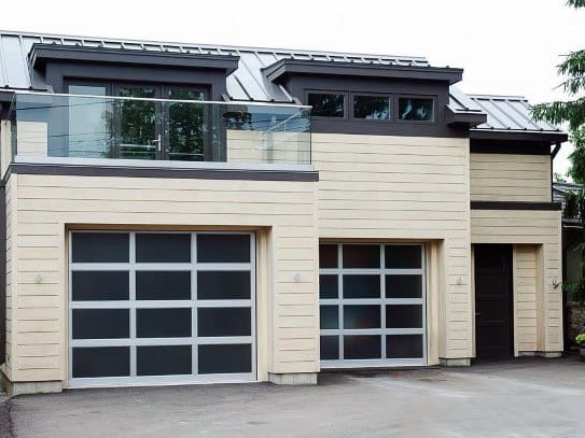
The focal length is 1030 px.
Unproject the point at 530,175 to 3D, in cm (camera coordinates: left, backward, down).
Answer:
(-504, -2176, -91)

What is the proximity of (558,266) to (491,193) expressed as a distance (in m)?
2.11

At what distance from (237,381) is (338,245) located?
408 cm

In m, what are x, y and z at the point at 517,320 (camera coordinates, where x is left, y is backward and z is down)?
(-4.77, -21.74, 2.14)

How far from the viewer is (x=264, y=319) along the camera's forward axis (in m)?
16.8

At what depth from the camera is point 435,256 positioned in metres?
20.0

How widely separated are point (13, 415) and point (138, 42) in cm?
1016

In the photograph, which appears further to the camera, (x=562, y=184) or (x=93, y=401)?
(x=562, y=184)

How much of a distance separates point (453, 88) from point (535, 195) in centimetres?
294

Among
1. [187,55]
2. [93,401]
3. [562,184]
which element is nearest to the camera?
[93,401]

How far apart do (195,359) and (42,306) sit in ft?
8.89

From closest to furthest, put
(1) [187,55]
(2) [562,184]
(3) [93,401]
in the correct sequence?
1. (3) [93,401]
2. (1) [187,55]
3. (2) [562,184]

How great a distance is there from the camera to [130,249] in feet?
53.8

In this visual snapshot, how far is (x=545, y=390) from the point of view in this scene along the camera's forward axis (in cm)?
1543

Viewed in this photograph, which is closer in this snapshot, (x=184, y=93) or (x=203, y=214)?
(x=203, y=214)

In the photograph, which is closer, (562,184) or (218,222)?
(218,222)

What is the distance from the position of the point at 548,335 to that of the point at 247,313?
7.63 metres

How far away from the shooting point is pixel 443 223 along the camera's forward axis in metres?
19.7

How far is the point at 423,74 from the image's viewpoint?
19887 mm

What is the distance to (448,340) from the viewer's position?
770 inches

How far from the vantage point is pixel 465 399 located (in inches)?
565

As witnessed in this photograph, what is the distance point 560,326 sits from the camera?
21527 millimetres

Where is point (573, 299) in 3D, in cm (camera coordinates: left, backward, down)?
(-580, -2120, 167)
